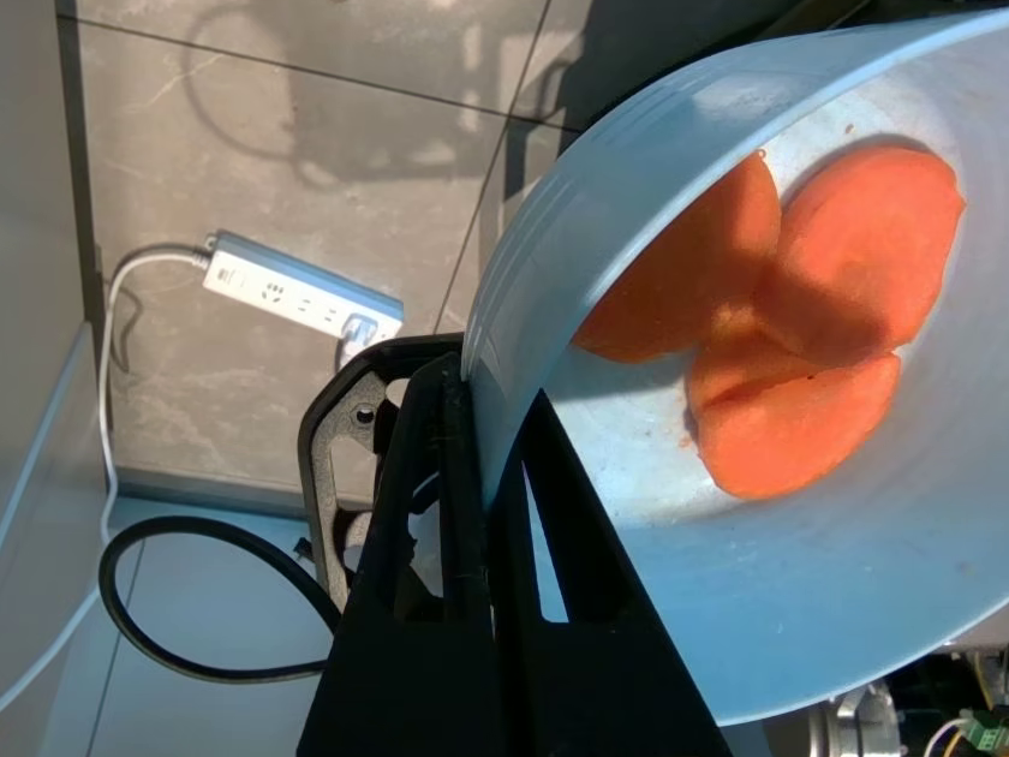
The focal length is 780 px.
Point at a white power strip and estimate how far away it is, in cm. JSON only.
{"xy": [302, 299], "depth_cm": 81.1}
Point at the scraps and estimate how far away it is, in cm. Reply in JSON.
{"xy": [788, 315], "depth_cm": 13.3}
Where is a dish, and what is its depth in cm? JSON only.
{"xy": [836, 604], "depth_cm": 15.1}
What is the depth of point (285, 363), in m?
0.923
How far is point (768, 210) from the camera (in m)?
0.124
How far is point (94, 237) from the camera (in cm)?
78.9
